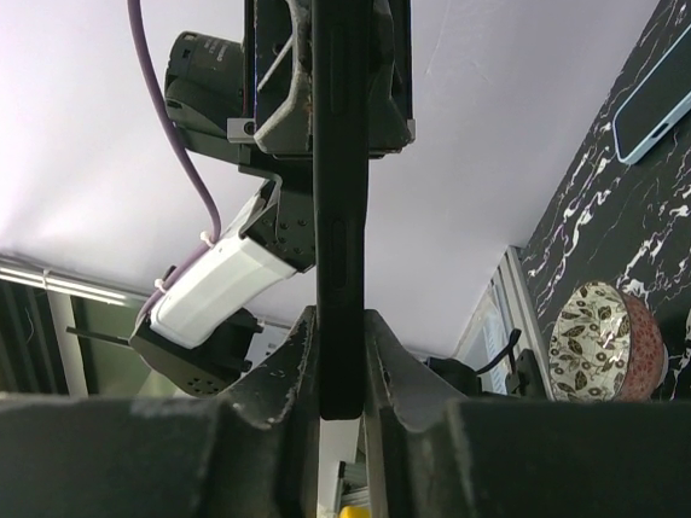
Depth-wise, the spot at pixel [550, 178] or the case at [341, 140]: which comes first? Closer: the case at [341, 140]
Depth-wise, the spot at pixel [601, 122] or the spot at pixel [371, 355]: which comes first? Closer: the spot at pixel [371, 355]
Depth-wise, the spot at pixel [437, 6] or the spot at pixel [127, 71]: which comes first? Closer: the spot at pixel [437, 6]
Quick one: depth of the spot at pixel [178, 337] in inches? Roughly 17.8 in.
